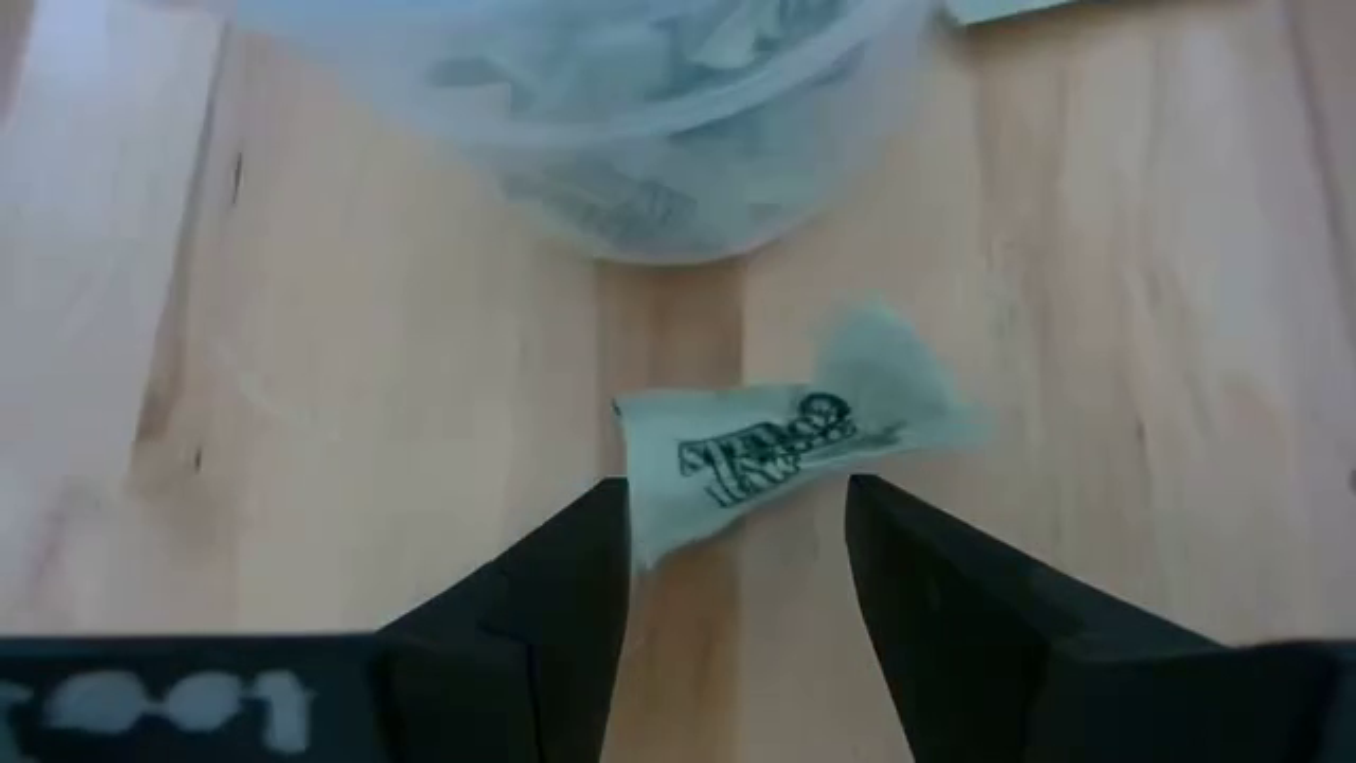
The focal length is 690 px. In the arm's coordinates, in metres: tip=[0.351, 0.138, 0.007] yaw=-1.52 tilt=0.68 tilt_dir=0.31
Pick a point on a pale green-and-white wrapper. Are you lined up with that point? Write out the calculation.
Pale green-and-white wrapper: pixel (727, 446)
Spot straight below the gripper: (749, 511)
Error right in the image ≈ -0.003 m
Error up in the image ≈ 0.010 m
Image right, in the arm's axes = (cos(yaw), sin(yaw)) = (cos(-1.52), sin(-1.52)) = (0.051, -0.999)
Image up, in the arm's axes = (-sin(yaw), cos(yaw)) = (0.999, 0.051)
Move = error right × image right + error up × image up = -0.003 × (0.051, -0.999) + 0.010 × (0.999, 0.051) = (0.010, 0.004) m
New position = tip + move = (0.351, 0.138) + (0.010, 0.004) = (0.361, 0.142) m
Length of the move = √(0.010² + 0.004²) = 0.011 m
Lined up (within 0.02 m)? 0.011 < 0.02, so yes
